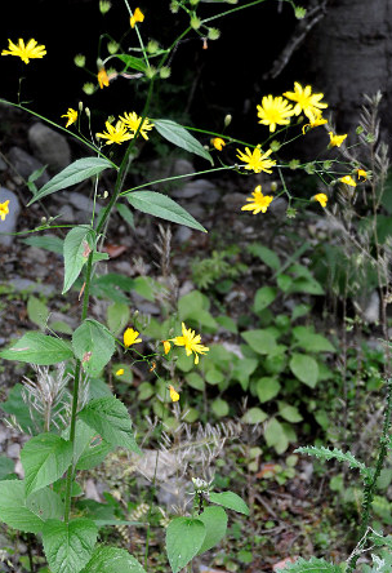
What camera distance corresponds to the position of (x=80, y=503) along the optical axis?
235cm

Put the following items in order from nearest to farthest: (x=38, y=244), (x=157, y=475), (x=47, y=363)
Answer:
(x=47, y=363) < (x=38, y=244) < (x=157, y=475)

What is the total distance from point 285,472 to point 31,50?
195 cm

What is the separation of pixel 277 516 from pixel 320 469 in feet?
0.93

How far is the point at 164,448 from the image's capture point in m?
2.48

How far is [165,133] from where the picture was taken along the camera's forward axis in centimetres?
157

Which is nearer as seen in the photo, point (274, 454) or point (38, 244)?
point (38, 244)

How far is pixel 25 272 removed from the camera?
3650 millimetres

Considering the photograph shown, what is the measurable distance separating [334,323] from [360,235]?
1.67 ft

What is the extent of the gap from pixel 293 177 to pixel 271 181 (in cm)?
11

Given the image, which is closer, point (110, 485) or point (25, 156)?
point (110, 485)

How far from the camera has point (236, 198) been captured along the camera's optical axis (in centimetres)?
426

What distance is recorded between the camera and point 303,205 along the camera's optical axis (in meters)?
4.07

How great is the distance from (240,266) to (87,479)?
1.34 m

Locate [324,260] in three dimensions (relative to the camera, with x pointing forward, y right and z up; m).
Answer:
(3.83, 0.57, 0.12)

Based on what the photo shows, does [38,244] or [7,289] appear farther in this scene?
[7,289]

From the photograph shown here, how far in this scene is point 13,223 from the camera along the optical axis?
12.2 feet

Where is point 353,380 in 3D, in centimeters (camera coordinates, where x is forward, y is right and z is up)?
(358, 66, -39)

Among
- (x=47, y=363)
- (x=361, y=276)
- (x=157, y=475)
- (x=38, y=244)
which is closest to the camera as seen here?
(x=47, y=363)

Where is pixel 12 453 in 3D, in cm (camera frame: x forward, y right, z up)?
(300, -66, -60)

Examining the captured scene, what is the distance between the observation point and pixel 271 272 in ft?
12.8

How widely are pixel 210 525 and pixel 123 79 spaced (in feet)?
8.46

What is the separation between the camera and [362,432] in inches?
127
